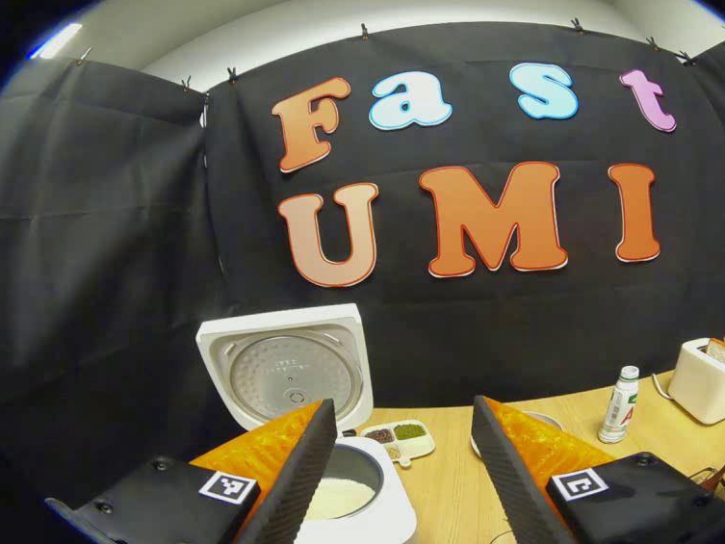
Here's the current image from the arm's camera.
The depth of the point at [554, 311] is 63.0 cm.
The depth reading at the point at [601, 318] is 59.2 cm.
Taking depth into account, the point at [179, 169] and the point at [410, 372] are 102.3 cm apart.
